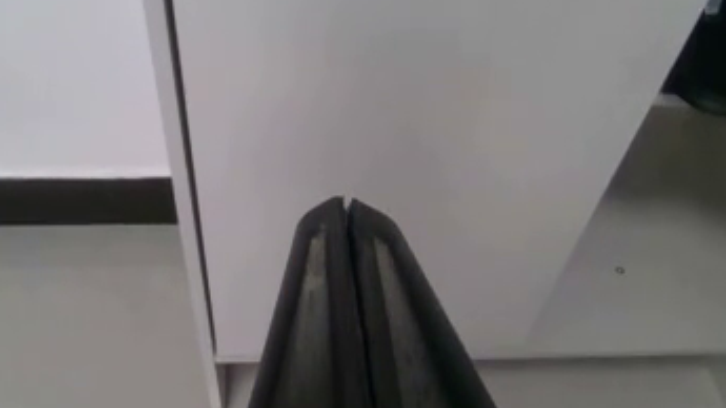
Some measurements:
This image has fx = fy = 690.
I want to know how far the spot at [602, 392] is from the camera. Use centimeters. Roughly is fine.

59 cm

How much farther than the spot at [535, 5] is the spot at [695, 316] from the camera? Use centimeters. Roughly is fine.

24 cm

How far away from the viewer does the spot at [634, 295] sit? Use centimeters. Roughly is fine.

51 cm

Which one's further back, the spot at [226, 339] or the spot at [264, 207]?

The spot at [226, 339]

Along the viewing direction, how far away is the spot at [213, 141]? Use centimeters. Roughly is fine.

29 cm

